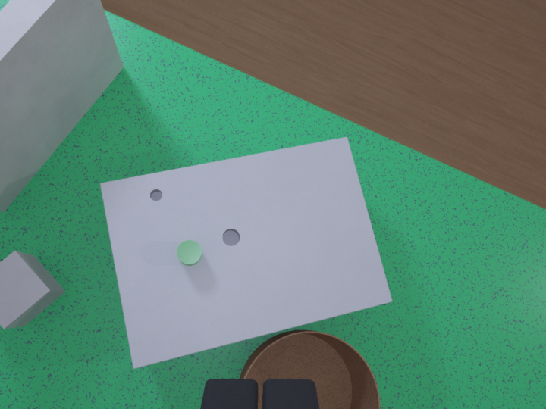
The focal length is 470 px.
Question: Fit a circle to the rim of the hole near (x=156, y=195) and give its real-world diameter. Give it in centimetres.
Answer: 1.0cm

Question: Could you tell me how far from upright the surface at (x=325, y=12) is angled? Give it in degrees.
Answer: 90 degrees

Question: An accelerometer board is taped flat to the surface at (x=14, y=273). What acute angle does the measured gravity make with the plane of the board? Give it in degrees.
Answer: 90 degrees

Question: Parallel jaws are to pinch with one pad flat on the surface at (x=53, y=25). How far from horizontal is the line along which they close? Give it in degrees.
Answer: 0 degrees

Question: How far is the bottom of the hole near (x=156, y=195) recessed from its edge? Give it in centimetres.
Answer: 0.8cm

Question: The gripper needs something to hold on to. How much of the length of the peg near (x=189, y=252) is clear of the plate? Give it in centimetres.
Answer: 1.5cm

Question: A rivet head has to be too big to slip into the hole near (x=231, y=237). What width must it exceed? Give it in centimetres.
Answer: 1.4cm

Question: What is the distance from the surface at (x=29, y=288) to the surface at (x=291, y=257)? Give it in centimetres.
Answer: 20.9cm

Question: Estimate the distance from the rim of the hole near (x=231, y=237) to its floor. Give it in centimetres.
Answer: 1.1cm

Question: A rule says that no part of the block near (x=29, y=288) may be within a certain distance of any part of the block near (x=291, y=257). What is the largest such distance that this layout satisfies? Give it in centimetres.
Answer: 5.7cm

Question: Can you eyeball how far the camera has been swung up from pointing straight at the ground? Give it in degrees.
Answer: 14 degrees

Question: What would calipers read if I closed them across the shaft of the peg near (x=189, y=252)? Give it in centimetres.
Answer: 1.8cm

